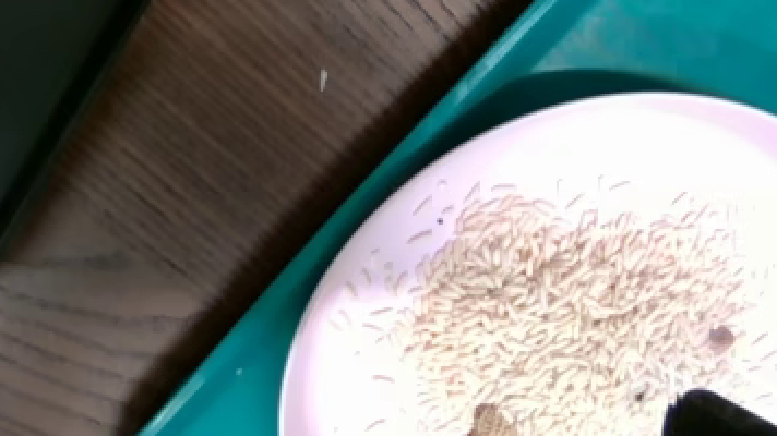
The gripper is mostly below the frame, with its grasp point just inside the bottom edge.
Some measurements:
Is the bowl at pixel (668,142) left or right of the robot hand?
Right
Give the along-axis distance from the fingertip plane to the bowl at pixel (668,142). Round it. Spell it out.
Ten centimetres
